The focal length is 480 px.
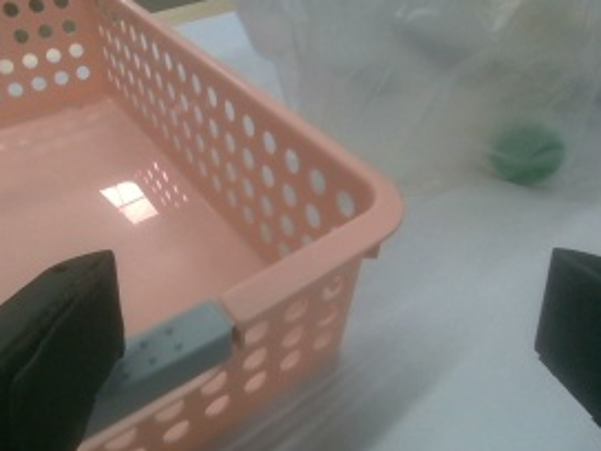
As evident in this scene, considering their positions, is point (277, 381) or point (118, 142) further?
point (118, 142)

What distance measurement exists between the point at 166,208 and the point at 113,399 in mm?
188

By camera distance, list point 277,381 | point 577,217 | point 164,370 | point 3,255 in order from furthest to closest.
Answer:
point 577,217 → point 3,255 → point 277,381 → point 164,370

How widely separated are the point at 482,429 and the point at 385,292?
0.072m

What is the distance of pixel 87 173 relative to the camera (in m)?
0.284

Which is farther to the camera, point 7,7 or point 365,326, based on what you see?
point 7,7

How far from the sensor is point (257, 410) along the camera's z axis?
0.185 meters

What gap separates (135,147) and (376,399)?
213 millimetres

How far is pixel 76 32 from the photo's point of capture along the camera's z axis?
0.316 metres

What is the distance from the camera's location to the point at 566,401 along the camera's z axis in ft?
0.637

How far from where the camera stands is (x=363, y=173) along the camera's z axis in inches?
6.14

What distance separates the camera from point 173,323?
0.356 ft

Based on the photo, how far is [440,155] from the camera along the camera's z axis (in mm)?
289

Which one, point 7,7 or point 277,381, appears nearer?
point 277,381

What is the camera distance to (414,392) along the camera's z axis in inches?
7.65

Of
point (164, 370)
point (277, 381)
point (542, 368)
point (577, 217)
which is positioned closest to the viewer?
point (164, 370)

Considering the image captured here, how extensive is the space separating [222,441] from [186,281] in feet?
0.258

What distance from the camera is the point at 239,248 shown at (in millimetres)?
241

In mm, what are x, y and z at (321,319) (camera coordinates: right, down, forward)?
(7, 32, 163)

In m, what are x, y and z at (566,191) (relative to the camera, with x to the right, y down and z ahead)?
(0.157, -0.020, 0.289)

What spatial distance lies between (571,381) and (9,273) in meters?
0.237

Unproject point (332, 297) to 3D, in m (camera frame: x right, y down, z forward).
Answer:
(0.010, 0.024, 0.157)

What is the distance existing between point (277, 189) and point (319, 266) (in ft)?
0.249
